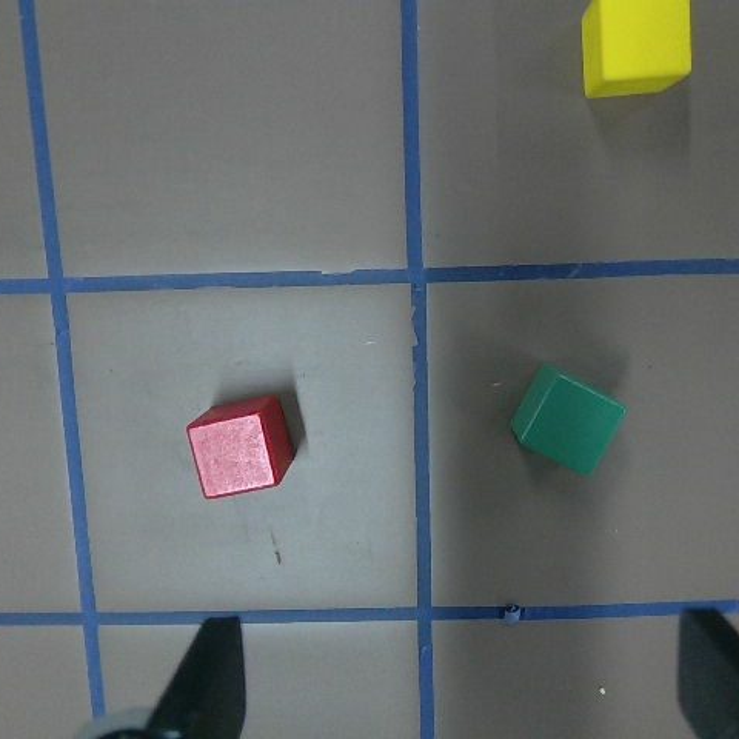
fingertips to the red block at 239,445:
29.9 cm
